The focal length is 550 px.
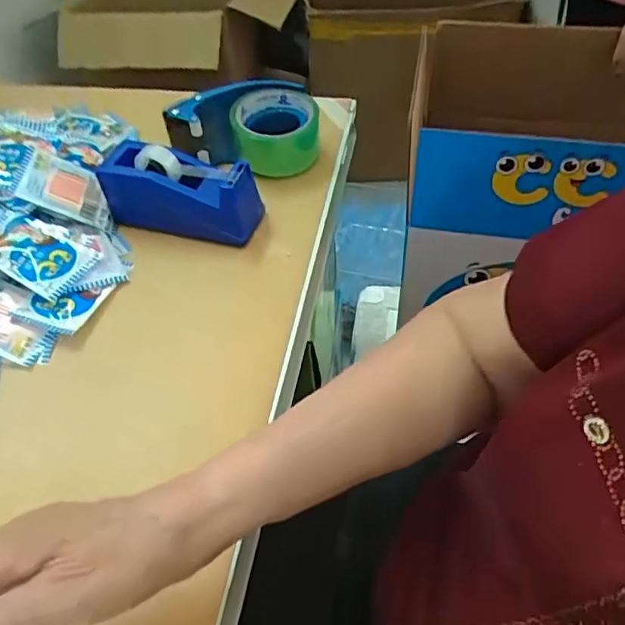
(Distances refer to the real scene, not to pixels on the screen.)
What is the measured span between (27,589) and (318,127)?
1.630ft

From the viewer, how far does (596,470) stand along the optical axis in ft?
0.80

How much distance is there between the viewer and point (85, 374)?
484mm

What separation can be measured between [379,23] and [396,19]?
0.124 feet

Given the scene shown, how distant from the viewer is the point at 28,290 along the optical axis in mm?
483

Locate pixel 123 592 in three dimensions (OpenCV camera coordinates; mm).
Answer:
(-86, 127, 248)

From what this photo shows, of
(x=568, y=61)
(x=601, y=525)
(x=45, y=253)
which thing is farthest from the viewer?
(x=568, y=61)

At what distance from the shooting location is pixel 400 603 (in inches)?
18.10

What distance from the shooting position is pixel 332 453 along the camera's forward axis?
0.32 m

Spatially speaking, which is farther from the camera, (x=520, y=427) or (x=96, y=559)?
(x=520, y=427)

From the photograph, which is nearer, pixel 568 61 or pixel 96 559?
pixel 96 559

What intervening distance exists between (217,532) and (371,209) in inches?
41.09

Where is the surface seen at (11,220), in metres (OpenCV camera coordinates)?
(-0.282, -0.086, 0.513)

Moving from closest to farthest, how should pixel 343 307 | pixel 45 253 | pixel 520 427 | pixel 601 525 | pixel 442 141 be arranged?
pixel 601 525 → pixel 520 427 → pixel 442 141 → pixel 45 253 → pixel 343 307

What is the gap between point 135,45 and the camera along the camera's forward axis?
4.200ft

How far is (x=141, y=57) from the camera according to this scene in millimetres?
1305

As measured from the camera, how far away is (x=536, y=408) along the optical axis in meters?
0.29

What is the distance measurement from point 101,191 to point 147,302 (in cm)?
12.8

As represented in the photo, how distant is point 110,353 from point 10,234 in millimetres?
148

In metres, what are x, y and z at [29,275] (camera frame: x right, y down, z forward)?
(-0.252, -0.033, 0.487)

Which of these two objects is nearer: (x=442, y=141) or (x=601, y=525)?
(x=601, y=525)

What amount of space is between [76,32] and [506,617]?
4.801 ft

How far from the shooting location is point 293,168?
2.046 feet
